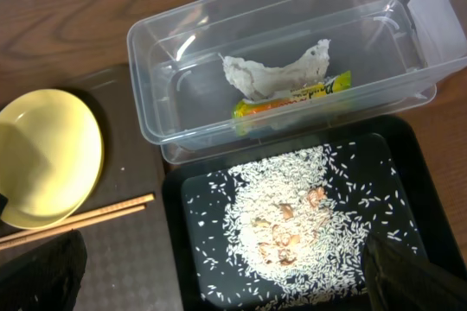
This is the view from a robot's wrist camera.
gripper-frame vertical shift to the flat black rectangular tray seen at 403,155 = 56 mm down.
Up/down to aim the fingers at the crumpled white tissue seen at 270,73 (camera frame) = Up.
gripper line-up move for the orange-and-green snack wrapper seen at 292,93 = 79 mm to the right, then 3 mm up.
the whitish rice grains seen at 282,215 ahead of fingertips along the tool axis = 195 mm.
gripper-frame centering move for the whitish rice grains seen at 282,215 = 71 mm to the right, then 128 mm down.
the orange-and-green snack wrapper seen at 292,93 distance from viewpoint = 310 mm.
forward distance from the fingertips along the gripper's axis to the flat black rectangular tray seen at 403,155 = 205 mm.
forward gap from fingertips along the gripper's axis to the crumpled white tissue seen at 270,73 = 269 mm.
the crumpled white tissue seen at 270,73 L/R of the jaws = Right.
